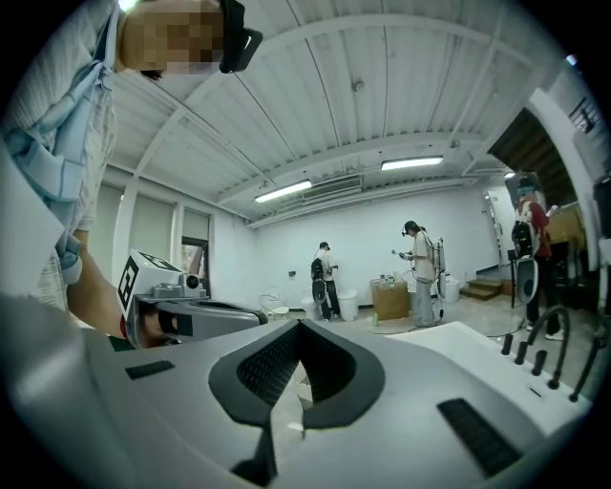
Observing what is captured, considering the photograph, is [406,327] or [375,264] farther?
[375,264]

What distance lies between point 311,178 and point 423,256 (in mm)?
2496

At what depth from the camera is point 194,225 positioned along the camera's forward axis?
9.026 feet

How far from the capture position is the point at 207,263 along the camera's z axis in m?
3.003

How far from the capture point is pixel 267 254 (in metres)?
4.269

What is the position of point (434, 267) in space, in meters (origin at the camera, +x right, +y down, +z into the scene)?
(1.962, 0.267, 1.647)

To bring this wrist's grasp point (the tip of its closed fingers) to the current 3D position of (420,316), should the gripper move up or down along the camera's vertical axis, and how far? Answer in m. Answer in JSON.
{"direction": "down", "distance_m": 0.980}

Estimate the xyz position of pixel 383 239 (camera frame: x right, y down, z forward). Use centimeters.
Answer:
(199.6, -25.2, 319.7)

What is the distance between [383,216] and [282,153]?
8.941 feet

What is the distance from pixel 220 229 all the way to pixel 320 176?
263.0 centimetres

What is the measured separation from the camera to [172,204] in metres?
2.246

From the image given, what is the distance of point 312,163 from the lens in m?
2.159

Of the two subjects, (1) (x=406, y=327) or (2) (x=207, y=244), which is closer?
(1) (x=406, y=327)

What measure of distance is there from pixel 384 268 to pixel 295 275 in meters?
2.283

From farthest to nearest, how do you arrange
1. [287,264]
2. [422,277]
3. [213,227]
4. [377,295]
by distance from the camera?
[287,264] > [213,227] > [377,295] > [422,277]

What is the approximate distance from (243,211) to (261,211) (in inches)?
20.47

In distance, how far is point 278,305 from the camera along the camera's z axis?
3.545m

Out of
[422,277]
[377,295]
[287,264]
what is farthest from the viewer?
[287,264]

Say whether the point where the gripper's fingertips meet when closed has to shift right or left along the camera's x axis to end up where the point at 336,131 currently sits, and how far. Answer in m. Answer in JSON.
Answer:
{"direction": "right", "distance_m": 0.520}

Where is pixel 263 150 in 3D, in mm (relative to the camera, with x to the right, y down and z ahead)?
(-577, -1555, 1952)

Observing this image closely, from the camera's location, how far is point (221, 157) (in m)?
1.897

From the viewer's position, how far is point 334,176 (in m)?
2.758

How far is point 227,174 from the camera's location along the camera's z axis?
2343 mm

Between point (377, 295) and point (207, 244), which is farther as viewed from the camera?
point (207, 244)

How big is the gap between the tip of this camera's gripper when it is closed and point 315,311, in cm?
314.8

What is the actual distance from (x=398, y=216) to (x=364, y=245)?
3.798 ft

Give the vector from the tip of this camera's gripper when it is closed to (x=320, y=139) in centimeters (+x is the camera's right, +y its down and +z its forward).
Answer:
(30.2, -172.1, 175.6)
